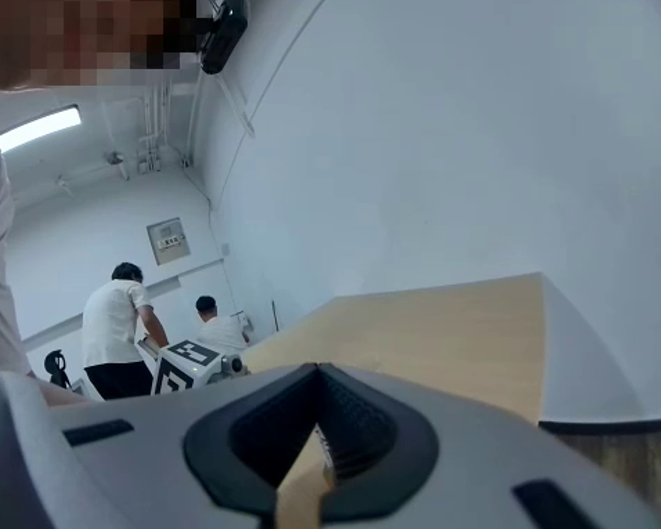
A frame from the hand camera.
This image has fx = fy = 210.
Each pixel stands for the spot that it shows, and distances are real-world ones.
Prompt: I want to know how far pixel (318, 191) is from pixel (257, 249).
Response: 3.2ft or so.

Prompt: I want to know how far pixel (183, 167) is from pixel (155, 213).
Response: 2.4ft or so.

Prompt: I want to know how far pixel (226, 189) is from pixel (403, 170).
Response: 5.9ft or so.

